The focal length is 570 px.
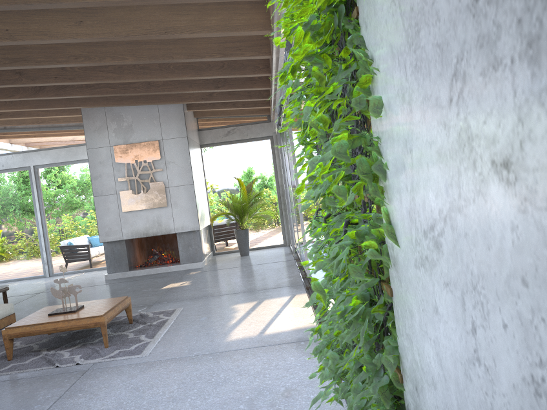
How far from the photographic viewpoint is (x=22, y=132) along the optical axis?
13761 millimetres

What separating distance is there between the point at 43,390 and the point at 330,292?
142 inches

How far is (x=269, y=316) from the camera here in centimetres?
641

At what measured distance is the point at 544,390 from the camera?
0.58 meters

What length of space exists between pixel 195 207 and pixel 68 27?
18.9 feet

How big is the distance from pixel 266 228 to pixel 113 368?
8.88 metres

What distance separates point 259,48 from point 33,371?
15.3 feet

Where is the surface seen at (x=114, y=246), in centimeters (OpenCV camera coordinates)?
(-327, 85, 1183)

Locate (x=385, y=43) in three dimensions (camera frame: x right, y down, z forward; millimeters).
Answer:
(212, -307, 1088)

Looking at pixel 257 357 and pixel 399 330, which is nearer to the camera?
pixel 399 330

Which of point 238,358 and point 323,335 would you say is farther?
point 238,358

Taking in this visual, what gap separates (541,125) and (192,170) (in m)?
11.3

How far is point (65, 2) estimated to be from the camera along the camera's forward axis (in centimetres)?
515

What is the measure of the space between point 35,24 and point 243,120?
25.3 ft

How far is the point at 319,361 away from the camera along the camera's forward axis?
8.31 feet

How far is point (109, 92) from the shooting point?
9.84 m

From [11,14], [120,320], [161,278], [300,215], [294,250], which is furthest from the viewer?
[294,250]

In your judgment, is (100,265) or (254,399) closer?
(254,399)

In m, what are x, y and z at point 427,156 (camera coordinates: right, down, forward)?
(0.24, -0.08, 0.90)

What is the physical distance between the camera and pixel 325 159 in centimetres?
128

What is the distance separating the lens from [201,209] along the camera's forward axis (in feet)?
40.8

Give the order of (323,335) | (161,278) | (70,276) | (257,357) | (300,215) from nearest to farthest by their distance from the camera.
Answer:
(323,335)
(257,357)
(300,215)
(161,278)
(70,276)

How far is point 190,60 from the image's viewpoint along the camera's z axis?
756cm
